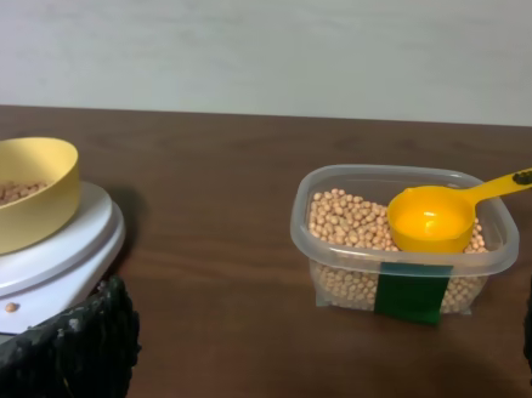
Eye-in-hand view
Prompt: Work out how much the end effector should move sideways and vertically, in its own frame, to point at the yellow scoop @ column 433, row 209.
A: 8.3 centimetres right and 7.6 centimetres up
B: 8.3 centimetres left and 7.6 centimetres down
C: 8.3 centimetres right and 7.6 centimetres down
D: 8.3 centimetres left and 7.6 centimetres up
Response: C: 8.3 centimetres right and 7.6 centimetres down

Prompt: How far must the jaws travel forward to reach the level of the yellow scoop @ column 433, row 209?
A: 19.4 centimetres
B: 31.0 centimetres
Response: A: 19.4 centimetres

